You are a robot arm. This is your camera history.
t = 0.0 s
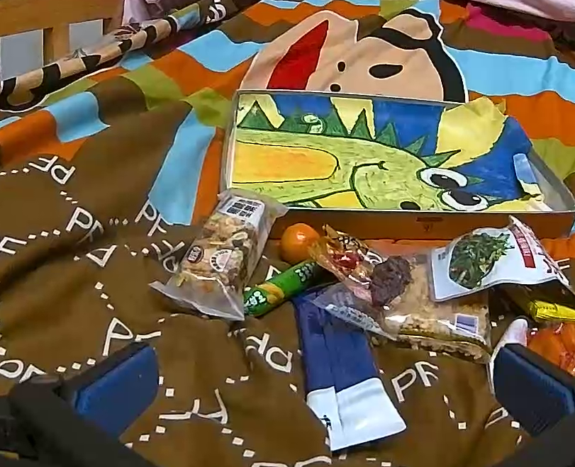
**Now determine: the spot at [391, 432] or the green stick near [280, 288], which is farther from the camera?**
green stick near [280, 288]

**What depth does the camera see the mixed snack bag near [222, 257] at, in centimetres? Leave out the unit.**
33.5

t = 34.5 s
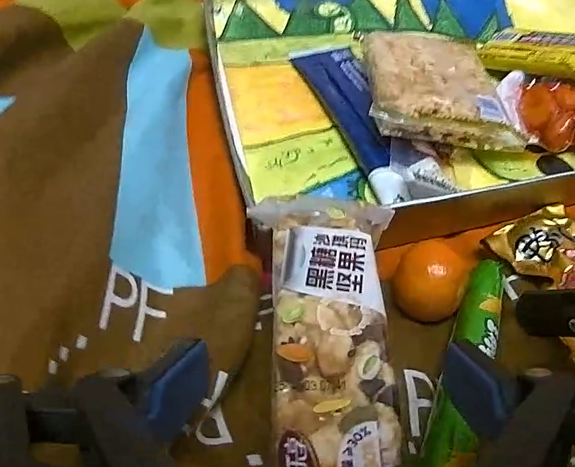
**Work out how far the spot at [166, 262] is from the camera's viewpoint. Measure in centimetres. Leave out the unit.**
21.6

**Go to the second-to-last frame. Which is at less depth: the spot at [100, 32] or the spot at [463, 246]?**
spot at [463, 246]

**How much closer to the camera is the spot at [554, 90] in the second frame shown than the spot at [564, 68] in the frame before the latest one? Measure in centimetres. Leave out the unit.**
40.3

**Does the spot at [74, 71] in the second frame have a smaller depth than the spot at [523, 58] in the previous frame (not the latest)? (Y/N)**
Y

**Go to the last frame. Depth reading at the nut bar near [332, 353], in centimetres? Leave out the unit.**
15.1

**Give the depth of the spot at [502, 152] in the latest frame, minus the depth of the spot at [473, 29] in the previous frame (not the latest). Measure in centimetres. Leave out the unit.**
-46.2

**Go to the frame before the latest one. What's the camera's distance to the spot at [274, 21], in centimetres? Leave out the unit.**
78.0

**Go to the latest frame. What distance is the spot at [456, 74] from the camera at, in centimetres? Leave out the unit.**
29.4

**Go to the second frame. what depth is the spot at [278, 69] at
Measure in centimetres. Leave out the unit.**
34.8

